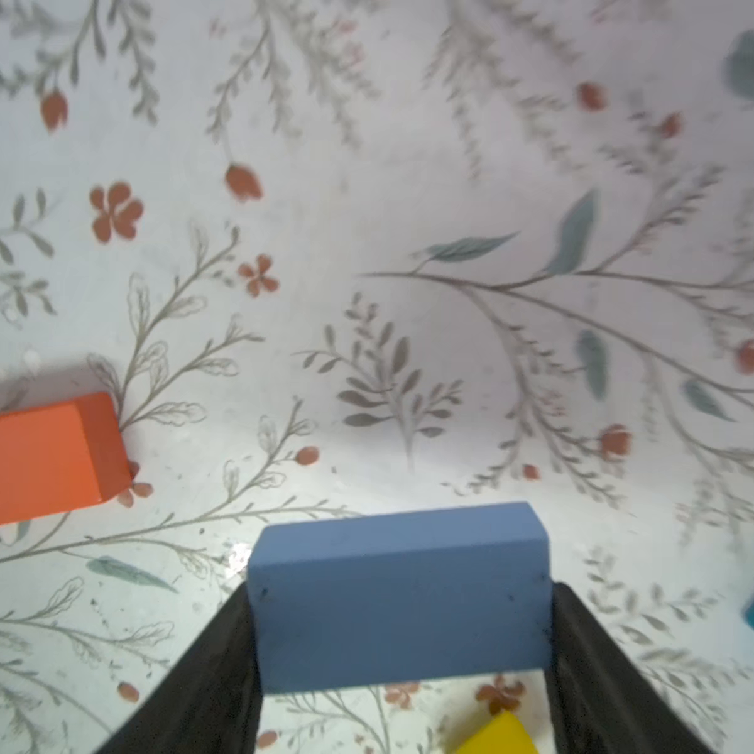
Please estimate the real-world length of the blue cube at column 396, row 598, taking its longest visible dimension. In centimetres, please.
5.9
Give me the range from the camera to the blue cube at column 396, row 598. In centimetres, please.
8.3
